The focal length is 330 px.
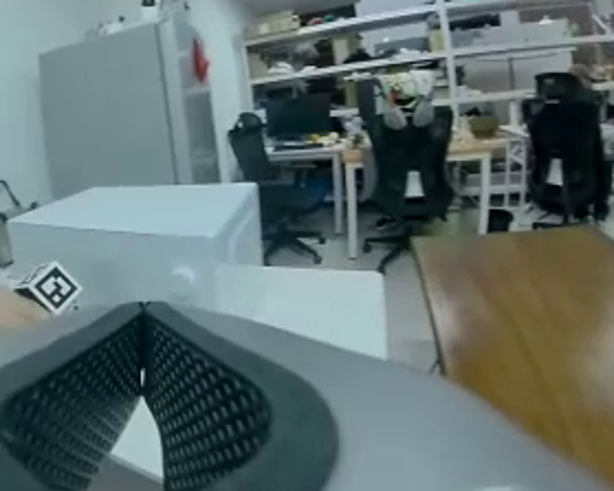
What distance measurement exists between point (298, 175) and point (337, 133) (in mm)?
552

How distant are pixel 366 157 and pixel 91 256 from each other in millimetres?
2052

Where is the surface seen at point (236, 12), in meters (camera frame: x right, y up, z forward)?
(-0.570, 2.466, 3.019)

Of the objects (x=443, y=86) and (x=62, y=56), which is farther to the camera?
(x=443, y=86)

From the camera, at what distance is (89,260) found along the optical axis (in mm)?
486

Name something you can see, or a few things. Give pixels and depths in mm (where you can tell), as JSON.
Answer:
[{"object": "microwave", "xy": [135, 223], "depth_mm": 487}, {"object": "wooden table", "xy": [595, 382]}]

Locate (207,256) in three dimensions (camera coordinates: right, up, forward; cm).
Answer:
(-13.3, -1.9, 46.3)

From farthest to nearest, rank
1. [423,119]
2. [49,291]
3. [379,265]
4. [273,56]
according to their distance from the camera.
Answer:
[273,56], [379,265], [423,119], [49,291]

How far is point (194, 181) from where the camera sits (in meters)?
1.000

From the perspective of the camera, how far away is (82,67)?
0.807m

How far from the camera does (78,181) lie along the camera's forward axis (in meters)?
0.964

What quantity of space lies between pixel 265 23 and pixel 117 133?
2608mm

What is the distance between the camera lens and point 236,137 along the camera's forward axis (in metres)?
2.253

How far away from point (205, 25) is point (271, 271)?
1.872m

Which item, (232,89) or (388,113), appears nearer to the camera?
(388,113)

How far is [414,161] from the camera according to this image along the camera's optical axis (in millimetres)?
2117

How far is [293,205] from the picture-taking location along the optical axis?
8.017 feet

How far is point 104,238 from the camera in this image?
0.465m
